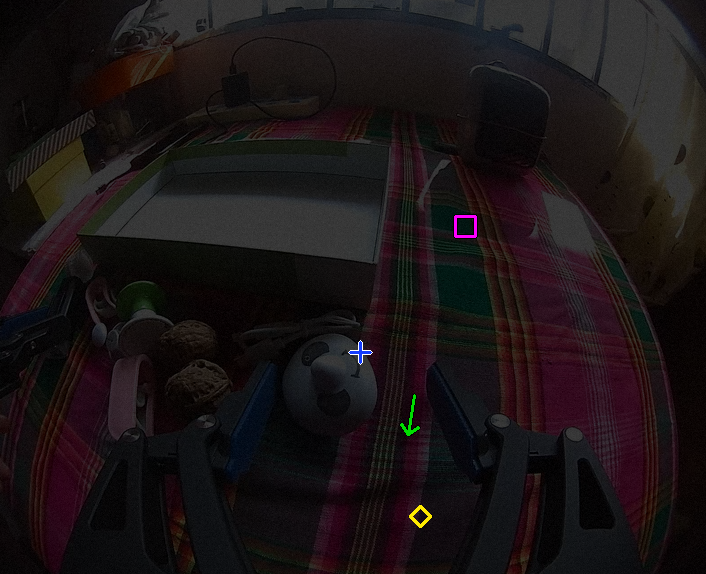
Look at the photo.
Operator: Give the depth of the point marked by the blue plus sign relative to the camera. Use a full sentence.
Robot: The camera is separated from the point marked by the blue plus sign by 0.111 meters.
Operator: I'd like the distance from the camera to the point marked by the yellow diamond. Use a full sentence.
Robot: In this image, the depth of the point marked by the yellow diamond is roughly 0.081 meters.
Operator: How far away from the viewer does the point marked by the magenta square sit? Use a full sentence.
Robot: The scene depth at the point marked by the magenta square is 0.206 meters.
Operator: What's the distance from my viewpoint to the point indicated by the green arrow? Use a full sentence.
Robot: The photo places the point indicated by the green arrow at a depth of 0.107 meters.
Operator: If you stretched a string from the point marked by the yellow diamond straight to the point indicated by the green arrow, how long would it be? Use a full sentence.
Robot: In the real scene, the point marked by the yellow diamond and the point indicated by the green arrow are separated by 0.039 meters, point to point.
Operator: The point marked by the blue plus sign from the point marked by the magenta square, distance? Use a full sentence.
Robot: The estimated distance from the point marked by the magenta square to the point marked by the blue plus sign is 0.150 meters.
